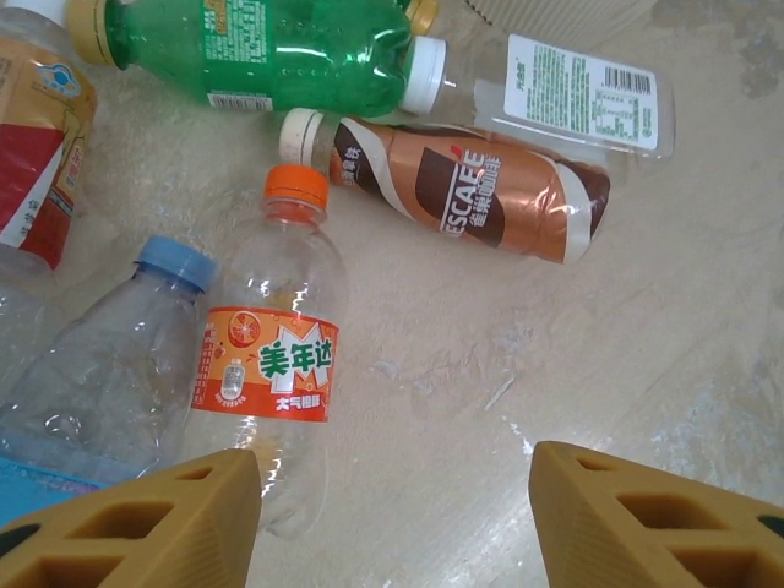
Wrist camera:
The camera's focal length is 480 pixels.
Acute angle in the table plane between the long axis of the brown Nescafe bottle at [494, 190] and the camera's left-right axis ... 15 deg
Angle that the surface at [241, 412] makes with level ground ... 20 deg
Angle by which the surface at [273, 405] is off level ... 9 deg
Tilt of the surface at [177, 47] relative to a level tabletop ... 53 deg
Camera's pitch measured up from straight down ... 17 deg
